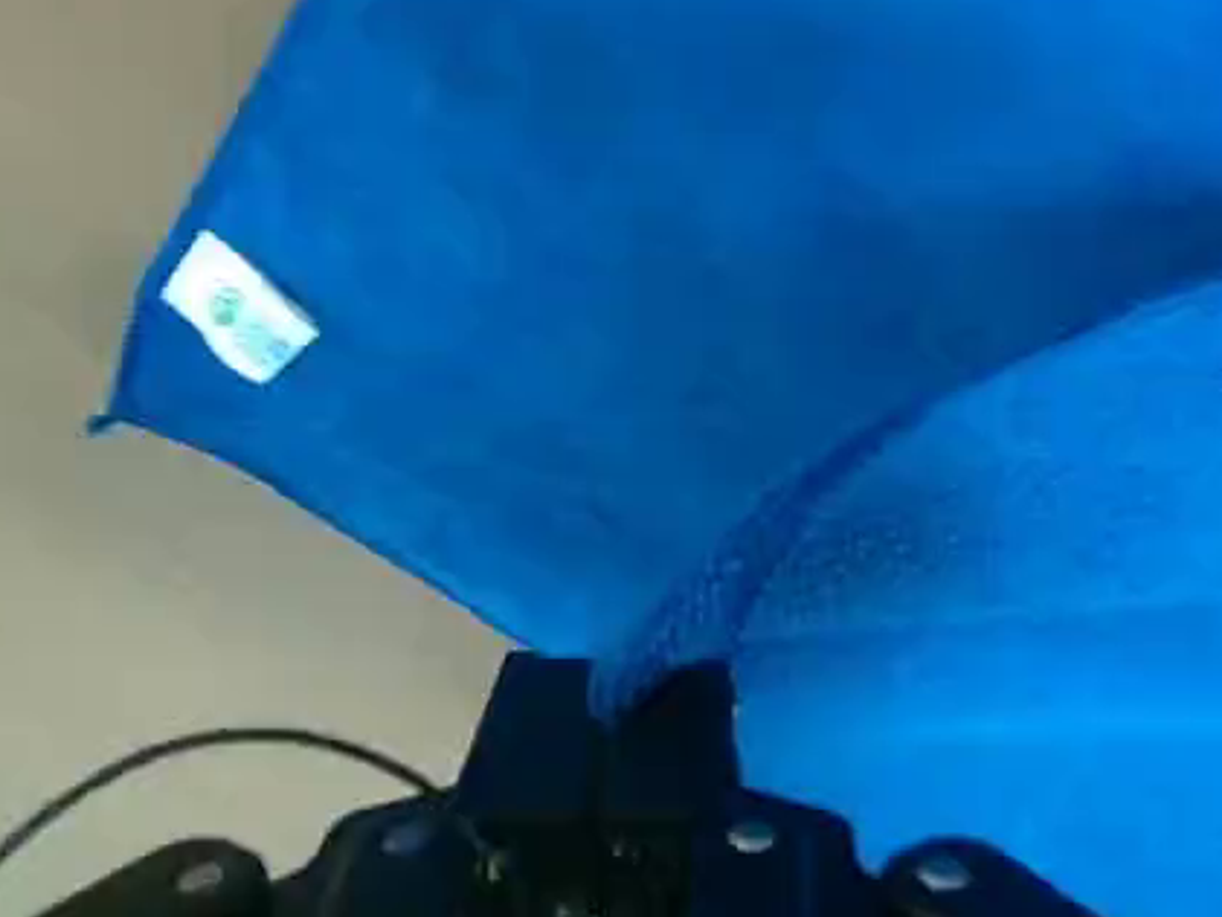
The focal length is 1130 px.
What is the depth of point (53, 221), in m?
0.27
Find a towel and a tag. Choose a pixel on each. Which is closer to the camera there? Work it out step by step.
Towel: at (970, 85), depth ≈ 22.1 cm
Tag: at (242, 309), depth ≈ 26.9 cm
Depths: 22.1 < 26.9
Closer to the camera: towel
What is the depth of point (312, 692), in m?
0.33
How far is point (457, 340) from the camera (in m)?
0.27
